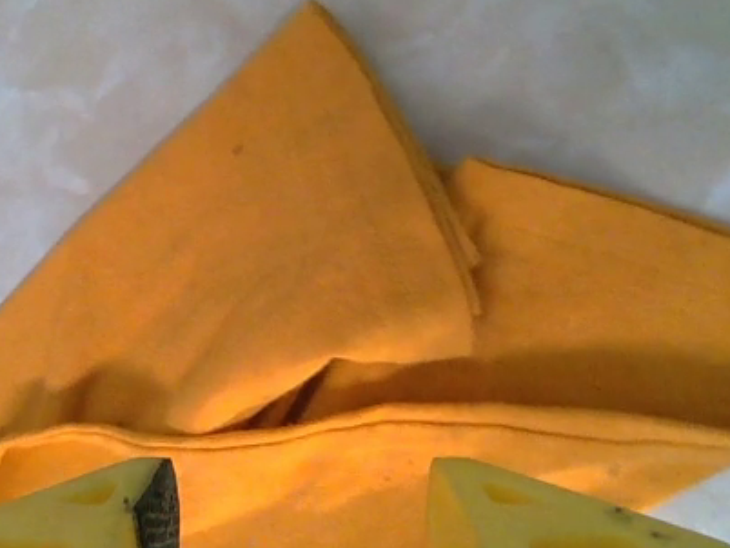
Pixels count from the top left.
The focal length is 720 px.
In this image, the depth of the point at (670, 229) is roughly 17 centimeters.
The point at (207, 398) has a depth from the camera of 19 centimeters.
Along the camera's viewing axis, the point at (238, 267) is 21 centimeters out.
Taking depth into account, the point at (207, 398) and the point at (238, 267) are 4 centimeters apart.
Between the point at (551, 111) and the point at (137, 387), the nearer to the camera turns out to be the point at (551, 111).
A string stretched from the point at (670, 229) to the point at (391, 142) would measure 7 centimeters.
Measured from the camera, the point at (391, 142) is 19 centimeters away.
The z-distance from the camera to the point at (460, 389) is 19 centimeters.
